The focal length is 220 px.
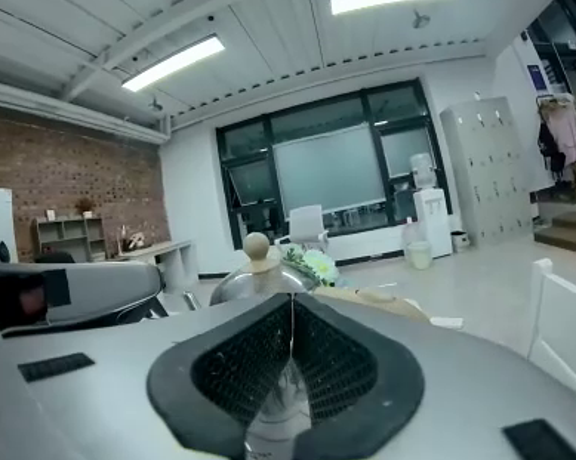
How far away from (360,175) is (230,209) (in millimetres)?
2239

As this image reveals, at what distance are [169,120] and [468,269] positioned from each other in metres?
4.748

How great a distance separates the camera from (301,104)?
10.811 feet

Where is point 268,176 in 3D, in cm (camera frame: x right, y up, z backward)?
(-32.4, 88.1, -363.1)

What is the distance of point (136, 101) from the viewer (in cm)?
259.4

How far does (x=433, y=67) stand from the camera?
2.414 meters

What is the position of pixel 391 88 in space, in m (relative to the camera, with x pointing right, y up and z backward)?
(1.682, 2.216, -2.901)

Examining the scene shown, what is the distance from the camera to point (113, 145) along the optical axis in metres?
2.717

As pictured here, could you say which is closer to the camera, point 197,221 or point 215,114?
point 215,114

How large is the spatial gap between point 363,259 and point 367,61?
9.647 feet

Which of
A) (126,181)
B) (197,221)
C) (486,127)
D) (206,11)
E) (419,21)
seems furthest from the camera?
(197,221)

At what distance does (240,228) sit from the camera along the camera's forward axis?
12.754ft

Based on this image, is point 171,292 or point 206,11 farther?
point 171,292

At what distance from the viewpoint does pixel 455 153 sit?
2.374 meters

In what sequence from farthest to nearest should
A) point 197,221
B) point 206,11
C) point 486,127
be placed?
point 197,221 > point 486,127 > point 206,11

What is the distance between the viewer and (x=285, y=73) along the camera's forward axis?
2.726 m

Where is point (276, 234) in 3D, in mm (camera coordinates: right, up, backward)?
(-197, -77, -3747)

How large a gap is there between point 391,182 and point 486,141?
4.710ft

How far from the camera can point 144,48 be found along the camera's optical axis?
161.4 cm

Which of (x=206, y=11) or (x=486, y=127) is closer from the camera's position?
(x=206, y=11)

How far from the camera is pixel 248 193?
12.460 feet

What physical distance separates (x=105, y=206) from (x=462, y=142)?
4.753m

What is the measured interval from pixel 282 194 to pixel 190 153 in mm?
1757
